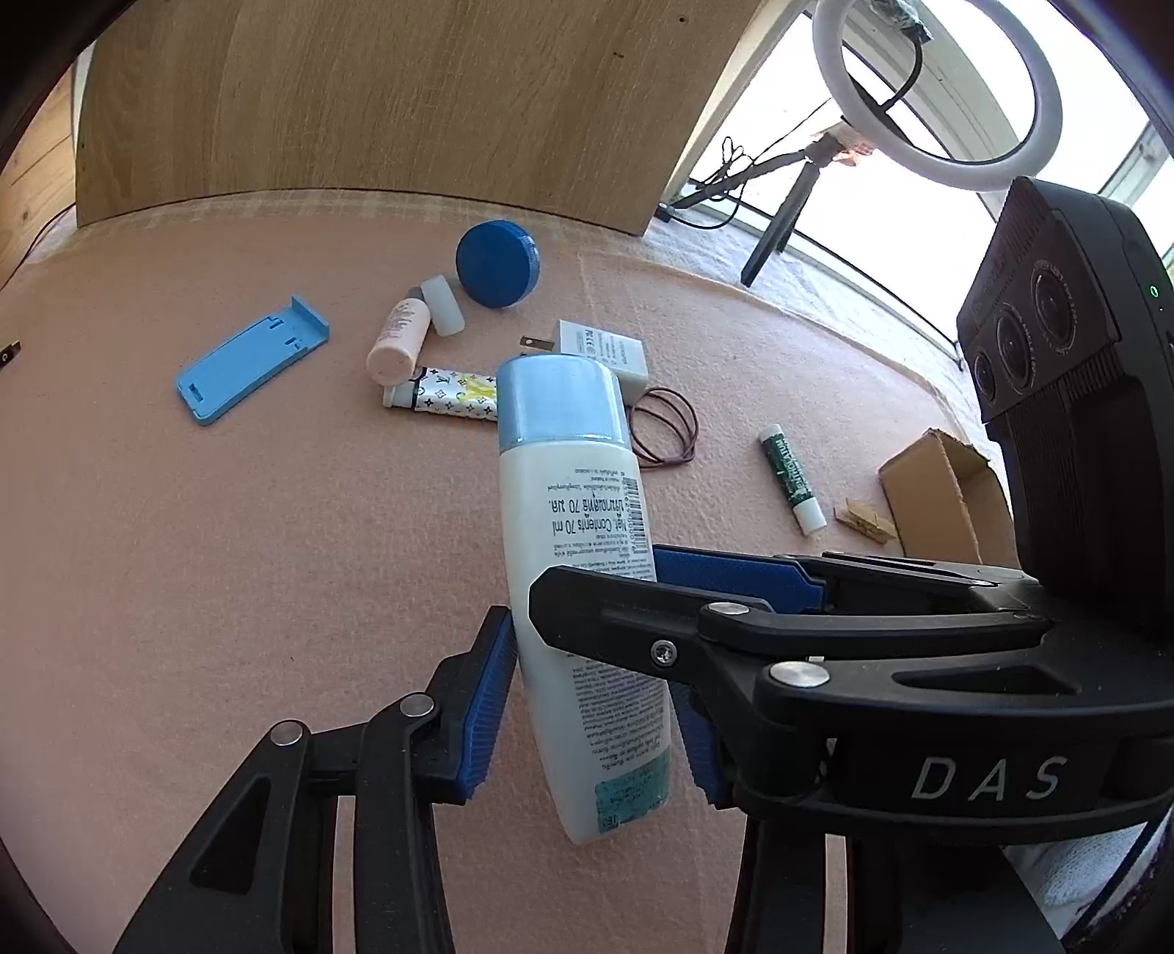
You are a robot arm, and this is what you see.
Prompt: open gripper how much for the light-blue cap? Tell me briefly.
Response: Around 3.8 cm, I'd say.

Prompt: Tell me the distance from the camera to the white lotion bottle @ <572, 492>. Tell me briefly.
Response: Depth: 11.8 cm.

Prompt: Can you measure the blue plastic holder @ <230, 372> to the light-blue cap @ <548, 395>? Tell me briefly.
Response: Around 15.6 cm.

